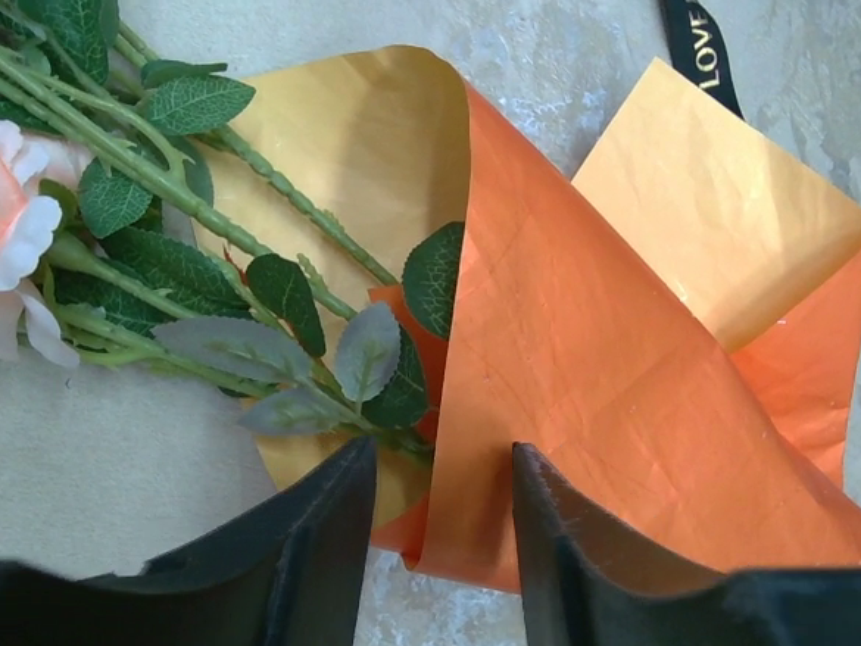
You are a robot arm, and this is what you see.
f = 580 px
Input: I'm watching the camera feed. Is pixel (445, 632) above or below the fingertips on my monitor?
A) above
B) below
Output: B
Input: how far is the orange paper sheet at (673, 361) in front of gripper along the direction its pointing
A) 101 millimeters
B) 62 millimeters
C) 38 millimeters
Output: C
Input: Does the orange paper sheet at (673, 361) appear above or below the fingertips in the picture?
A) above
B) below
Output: A
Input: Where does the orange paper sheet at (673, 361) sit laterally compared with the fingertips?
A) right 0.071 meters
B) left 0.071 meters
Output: A
